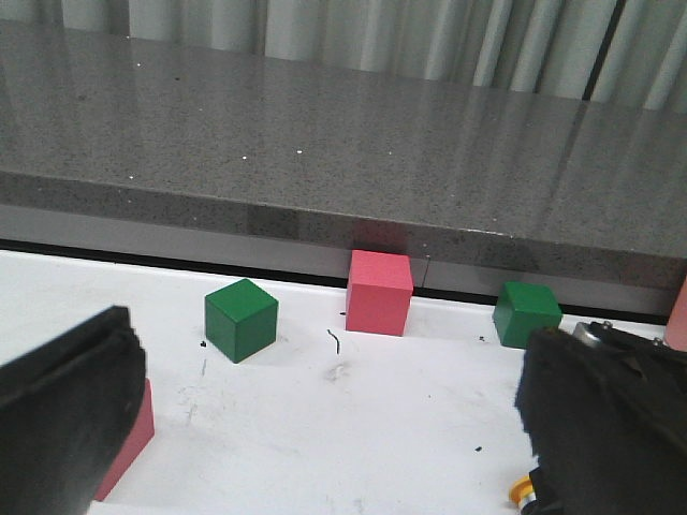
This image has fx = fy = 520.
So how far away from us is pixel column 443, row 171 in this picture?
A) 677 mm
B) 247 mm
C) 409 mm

A

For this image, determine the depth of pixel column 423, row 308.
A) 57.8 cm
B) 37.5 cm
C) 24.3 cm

A

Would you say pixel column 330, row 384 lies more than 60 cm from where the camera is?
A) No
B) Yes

A

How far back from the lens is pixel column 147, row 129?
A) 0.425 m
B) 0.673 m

B

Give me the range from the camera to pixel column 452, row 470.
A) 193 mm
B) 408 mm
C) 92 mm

B

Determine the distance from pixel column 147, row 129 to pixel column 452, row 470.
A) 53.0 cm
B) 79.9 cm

A

